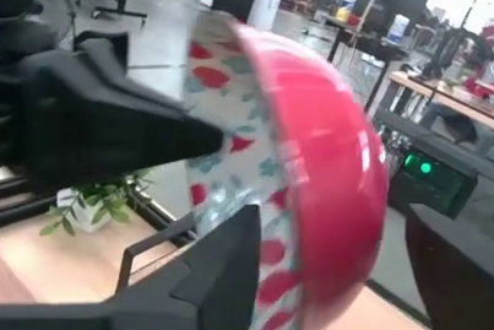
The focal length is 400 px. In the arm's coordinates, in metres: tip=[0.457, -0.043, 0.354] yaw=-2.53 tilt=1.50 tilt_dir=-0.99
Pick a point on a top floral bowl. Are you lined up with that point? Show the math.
Top floral bowl: pixel (298, 163)
Spot straight below the gripper: (335, 217)
Error right in the image ≈ -0.016 m
Error up in the image ≈ -0.005 m (measured in the arm's xy plane; from this camera angle, the point appears above the landing spot)
Image right, in the arm's axes = (cos(yaw), sin(yaw)) = (cos(-2.53), sin(-2.53)) = (-0.819, -0.574)
Image up, in the arm's axes = (-sin(yaw), cos(yaw)) = (0.574, -0.819)
Move = error right * image right + error up * image up = -0.016 * (-0.819, -0.574) + (-0.005) * (0.574, -0.819) = (0.010, 0.013) m
Goal = tip + move = (0.457, -0.043) + (0.010, 0.013) = (0.467, -0.030) m
Length of the move = sqrt(0.010^2 + 0.013^2) = 0.016 m
Lined up (within 0.02 m)? 0.016 < 0.02, so yes
